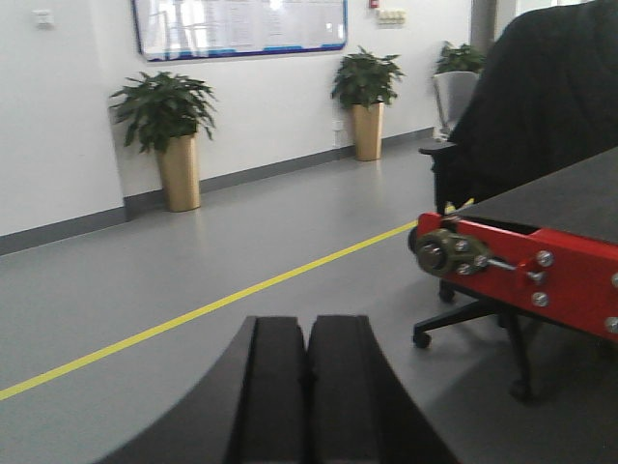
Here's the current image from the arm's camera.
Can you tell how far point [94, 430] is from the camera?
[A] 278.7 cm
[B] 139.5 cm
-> B
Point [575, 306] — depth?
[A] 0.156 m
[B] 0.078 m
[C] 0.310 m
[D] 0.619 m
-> D
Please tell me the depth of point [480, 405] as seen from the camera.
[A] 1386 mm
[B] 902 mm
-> A
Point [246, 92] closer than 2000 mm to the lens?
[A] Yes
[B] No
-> B
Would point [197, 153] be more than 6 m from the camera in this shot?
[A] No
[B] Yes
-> A
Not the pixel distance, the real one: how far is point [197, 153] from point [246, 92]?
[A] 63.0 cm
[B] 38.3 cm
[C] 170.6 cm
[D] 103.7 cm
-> A
